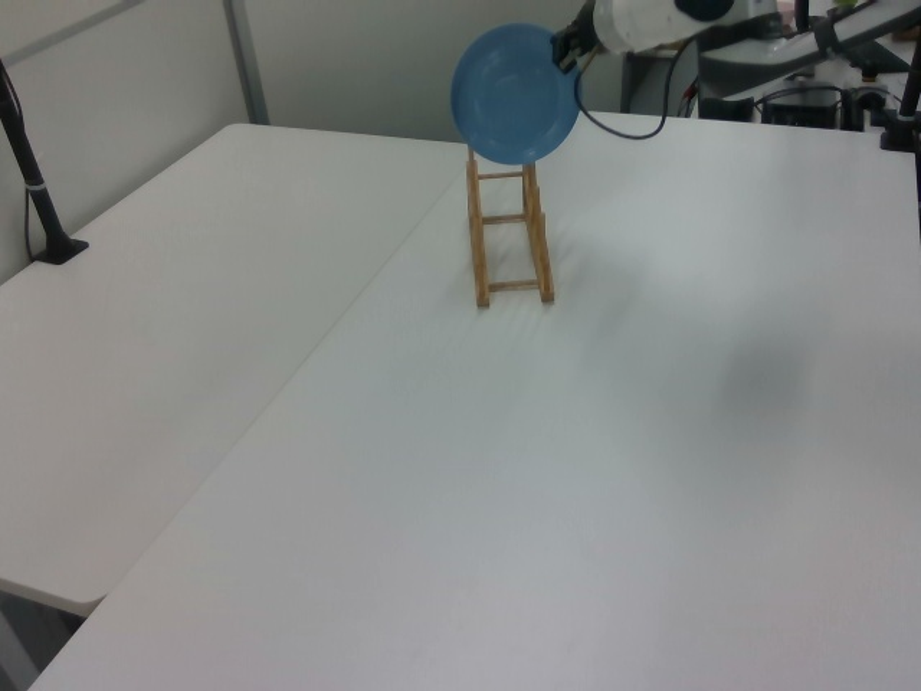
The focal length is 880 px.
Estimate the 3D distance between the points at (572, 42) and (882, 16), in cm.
39.5
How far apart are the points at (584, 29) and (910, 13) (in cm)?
38.0
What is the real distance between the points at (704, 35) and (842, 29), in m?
0.155
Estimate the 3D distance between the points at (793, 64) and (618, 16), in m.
0.209
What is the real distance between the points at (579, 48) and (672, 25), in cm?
21.1
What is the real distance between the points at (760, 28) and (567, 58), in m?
0.265
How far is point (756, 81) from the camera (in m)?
1.028
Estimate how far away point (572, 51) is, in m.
1.179
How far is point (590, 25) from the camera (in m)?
1.115
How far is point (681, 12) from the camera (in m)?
0.953
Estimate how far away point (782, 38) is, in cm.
102.6
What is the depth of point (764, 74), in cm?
102.0
